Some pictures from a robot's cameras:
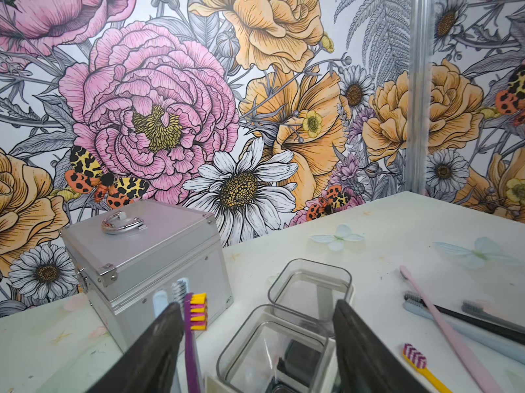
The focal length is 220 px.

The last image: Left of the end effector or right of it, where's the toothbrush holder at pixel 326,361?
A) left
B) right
B)
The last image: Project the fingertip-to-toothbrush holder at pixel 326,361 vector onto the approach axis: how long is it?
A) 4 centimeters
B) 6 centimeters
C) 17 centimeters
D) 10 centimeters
A)
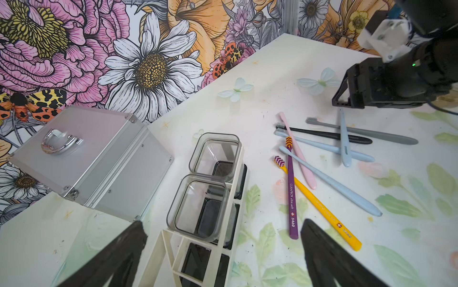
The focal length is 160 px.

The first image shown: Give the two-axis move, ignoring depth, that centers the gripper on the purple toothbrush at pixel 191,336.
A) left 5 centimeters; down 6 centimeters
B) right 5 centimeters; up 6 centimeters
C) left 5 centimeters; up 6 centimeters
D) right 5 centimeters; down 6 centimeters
A)
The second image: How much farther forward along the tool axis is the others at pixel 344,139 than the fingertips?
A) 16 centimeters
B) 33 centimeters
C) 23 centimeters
C)
